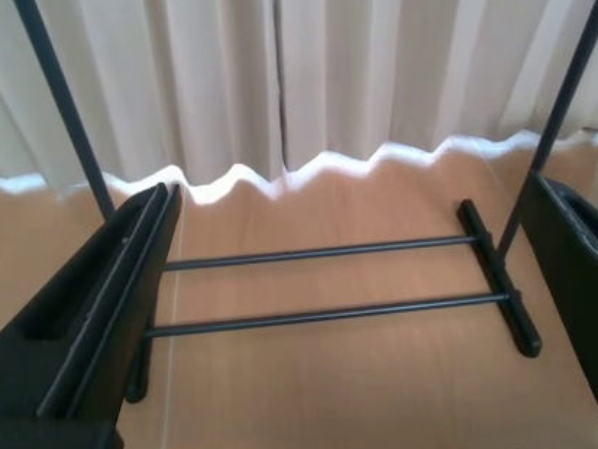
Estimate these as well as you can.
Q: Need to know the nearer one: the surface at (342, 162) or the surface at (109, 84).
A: Closer: the surface at (109, 84)
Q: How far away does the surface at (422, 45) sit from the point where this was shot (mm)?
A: 1090 millimeters.
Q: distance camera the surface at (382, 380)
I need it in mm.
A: The surface at (382, 380) sits about 885 millimeters away.
